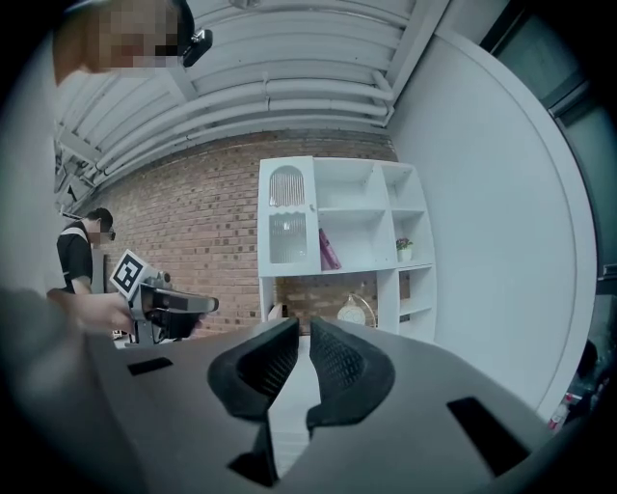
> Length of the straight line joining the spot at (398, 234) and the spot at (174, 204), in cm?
192.0
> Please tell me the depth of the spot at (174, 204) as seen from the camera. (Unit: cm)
105.5
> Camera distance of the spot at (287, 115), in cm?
106.9
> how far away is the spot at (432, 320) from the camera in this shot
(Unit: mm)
653
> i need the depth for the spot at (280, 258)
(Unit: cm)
69.1
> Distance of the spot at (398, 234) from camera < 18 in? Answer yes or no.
no
